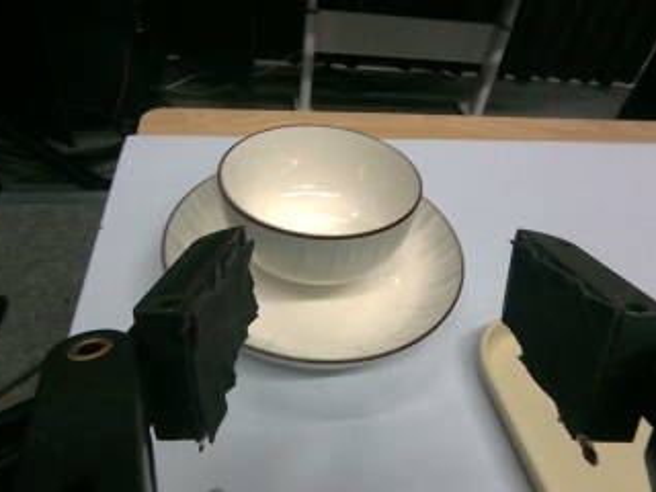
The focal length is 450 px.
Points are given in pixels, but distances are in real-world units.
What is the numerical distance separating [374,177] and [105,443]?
0.892ft

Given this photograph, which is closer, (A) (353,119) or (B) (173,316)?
(B) (173,316)

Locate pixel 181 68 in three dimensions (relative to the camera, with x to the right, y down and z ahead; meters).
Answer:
(-0.633, -0.767, 1.934)

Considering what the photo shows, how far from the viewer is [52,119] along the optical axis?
4.602 feet

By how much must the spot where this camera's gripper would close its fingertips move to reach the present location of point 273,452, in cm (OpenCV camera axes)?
(-3.8, 9.4, 9.5)

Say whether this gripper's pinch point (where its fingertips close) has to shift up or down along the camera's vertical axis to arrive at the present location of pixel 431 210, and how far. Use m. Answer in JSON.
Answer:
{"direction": "up", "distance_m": 0.027}

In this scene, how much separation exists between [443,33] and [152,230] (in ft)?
5.60

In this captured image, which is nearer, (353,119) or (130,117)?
(353,119)

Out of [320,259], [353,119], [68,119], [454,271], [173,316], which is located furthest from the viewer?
[68,119]

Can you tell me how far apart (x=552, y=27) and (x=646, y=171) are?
7.038 feet

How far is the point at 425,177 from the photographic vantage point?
396 mm

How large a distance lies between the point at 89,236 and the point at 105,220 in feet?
3.28

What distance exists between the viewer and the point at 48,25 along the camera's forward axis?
126.1 cm

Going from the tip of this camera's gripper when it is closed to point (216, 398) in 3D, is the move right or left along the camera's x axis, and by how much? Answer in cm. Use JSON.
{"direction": "left", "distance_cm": 3.2}

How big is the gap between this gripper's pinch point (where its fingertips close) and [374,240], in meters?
0.11

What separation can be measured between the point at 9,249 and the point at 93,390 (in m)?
1.31

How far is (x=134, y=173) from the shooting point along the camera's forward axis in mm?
356

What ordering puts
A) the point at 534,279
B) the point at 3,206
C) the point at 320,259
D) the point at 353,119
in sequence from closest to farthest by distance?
1. the point at 534,279
2. the point at 320,259
3. the point at 353,119
4. the point at 3,206

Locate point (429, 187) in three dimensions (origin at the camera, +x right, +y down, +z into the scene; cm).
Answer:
(8.8, -5.0, 38.3)

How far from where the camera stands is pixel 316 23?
62.59 inches

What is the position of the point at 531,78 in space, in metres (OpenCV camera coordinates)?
(1.101, -0.902, 2.366)

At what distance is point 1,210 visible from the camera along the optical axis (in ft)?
4.01

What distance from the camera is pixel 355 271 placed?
0.24 meters

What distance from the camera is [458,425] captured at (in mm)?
225

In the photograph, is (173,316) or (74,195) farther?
(74,195)

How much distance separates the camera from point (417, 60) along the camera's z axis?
219.9cm

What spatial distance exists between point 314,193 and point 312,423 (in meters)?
0.17
